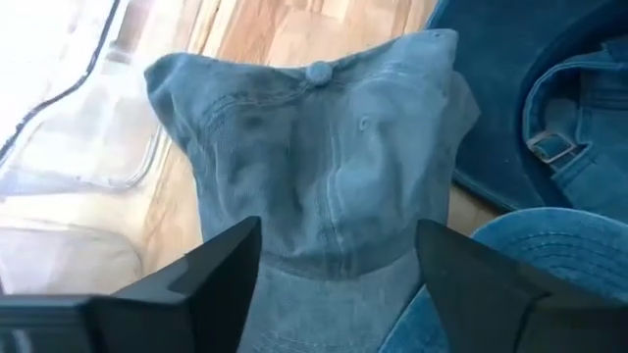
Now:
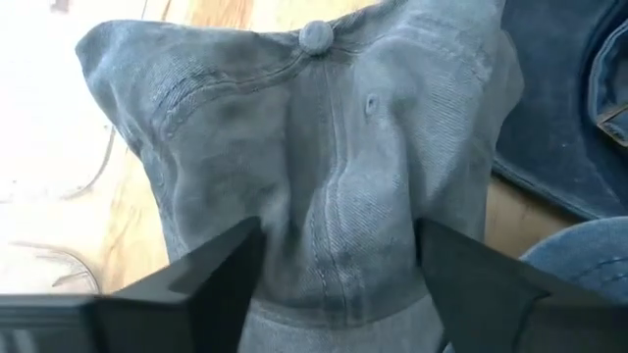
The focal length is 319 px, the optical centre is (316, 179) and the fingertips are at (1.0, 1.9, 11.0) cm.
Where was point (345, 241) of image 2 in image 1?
[342, 214]
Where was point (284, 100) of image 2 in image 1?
[292, 117]
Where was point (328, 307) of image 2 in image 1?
[327, 261]
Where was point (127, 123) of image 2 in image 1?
[179, 123]
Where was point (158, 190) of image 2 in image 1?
[199, 175]
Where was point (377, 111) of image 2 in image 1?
[368, 128]
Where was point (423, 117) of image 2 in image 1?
[401, 132]
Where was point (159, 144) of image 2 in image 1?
[203, 139]
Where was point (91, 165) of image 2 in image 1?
[138, 166]
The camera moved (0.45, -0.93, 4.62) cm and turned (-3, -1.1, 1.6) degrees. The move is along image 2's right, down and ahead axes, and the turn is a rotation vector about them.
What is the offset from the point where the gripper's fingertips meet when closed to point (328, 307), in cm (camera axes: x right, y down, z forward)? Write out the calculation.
Same point in image 1: (327, 261)
Lens distortion: small
With the camera's turn undone = (327, 261) rotated by (3, 1.1, -1.6) degrees = (335, 243)
Parallax in y = 243 - 307 = -64 px
Pixels from centre = 243 - 179 = 64 px
Depth = (focal length * move down - pixels from centre * move ahead) / parallax = (319 * (-0.93) - 64 * 4.62) / (-64) = (-296.67 - 295.68) / (-64) = -592.35 / (-64) = 9.3 cm
Right of the camera = (x - centre x) * depth / focal length = (328 - 316) * 9.3 / 319 = 0.3 cm
Down from the camera = (y - centre y) * depth / focal length = (307 - 179) * 9.3 / 319 = 3.7 cm
From the fingertips = (right, down, depth) - fingertips = (0.3, 3.7, 9.3) - (1.0, 1.9, 11.0) = (-0.7, 1.8, -1.7) cm
Would the fingertips close on that exact spot? maybe
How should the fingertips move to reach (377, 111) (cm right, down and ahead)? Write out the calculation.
Same point in image 1: (368, 128)
Lens distortion: small, but the shift is too small to rely on once the turn is undone
Depth by eye: about 10.7 cm
Right of the camera = (x - centre x) * depth / focal length = (377 - 316) * 10.7 / 319 = 2.0 cm
Down from the camera = (y - centre y) * depth / focal length = (111 - 179) * 10.7 / 319 = -2.3 cm
From the fingertips = (right, down, depth) - fingertips = (2.0, -2.3, 10.7) - (1.0, 1.9, 11.0) = (1.0, -4.2, -0.3) cm
Would the fingertips close on that exact spot? no
